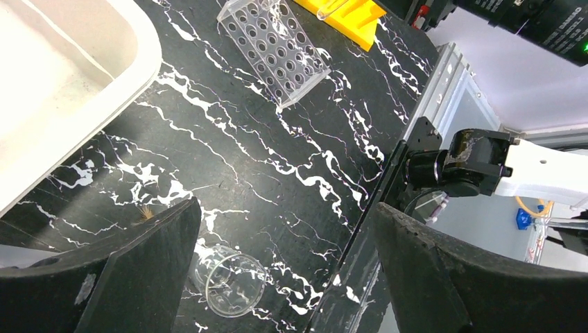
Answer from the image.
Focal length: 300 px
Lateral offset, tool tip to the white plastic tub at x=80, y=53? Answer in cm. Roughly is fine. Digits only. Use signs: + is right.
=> -17
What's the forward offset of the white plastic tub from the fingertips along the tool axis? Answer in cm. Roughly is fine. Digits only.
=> 15
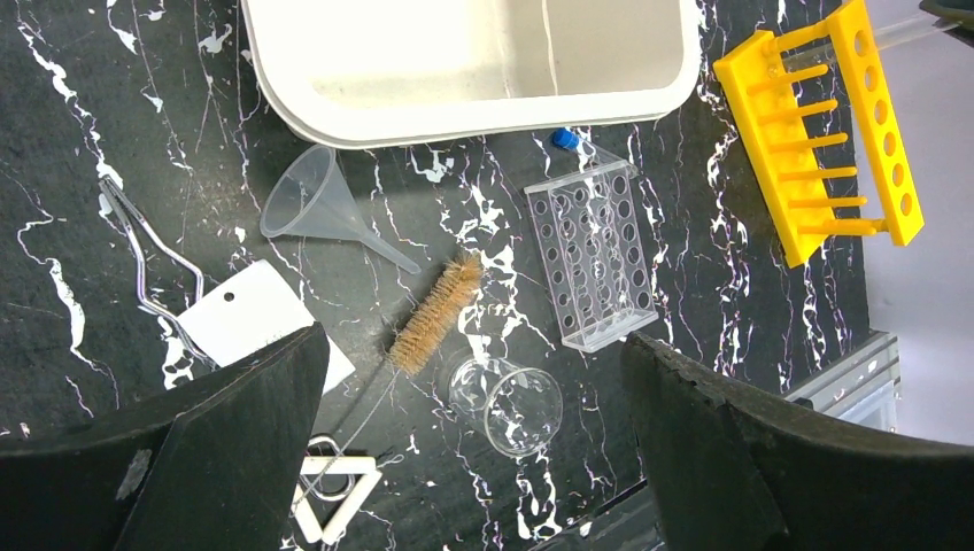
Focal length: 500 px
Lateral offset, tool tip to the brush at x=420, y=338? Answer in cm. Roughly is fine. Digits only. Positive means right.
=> -4
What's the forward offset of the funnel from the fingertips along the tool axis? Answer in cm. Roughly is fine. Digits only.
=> 12
